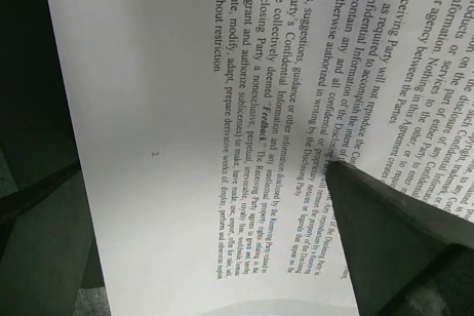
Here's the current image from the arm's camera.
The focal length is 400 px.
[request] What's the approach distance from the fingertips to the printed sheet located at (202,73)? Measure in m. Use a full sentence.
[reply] Moving straight along its axis, the tool tip reaches the level of the printed sheet located at (202,73) after 0.009 m.
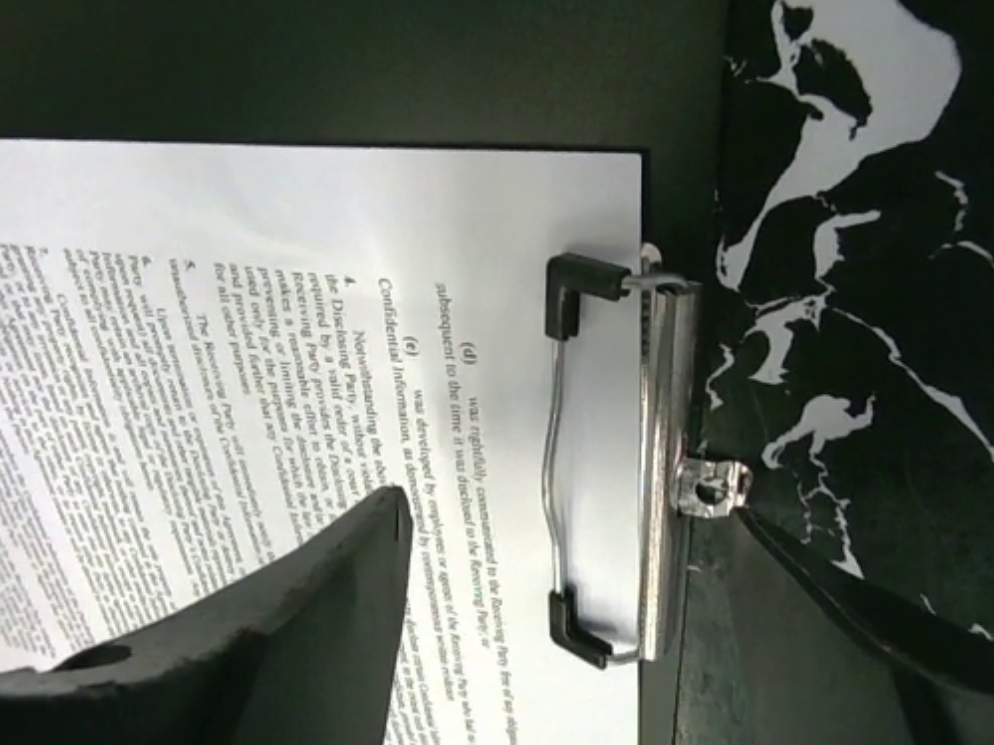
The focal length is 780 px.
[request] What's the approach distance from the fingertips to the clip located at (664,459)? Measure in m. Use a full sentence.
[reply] Moving straight along its axis, the tool tip reaches the level of the clip located at (664,459) after 0.015 m.
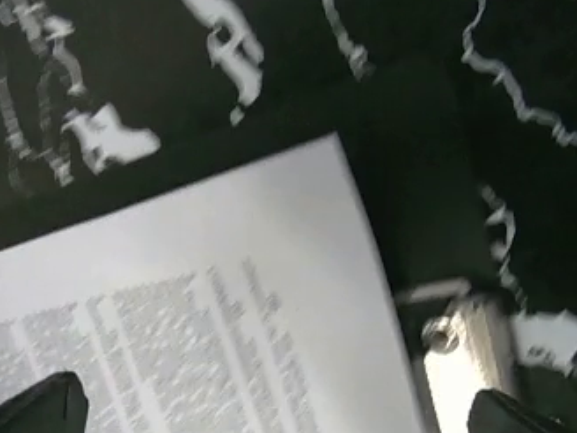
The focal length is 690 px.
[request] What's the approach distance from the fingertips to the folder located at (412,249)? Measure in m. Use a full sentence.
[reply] Moving straight along its axis, the tool tip reaches the level of the folder located at (412,249) after 0.055 m.
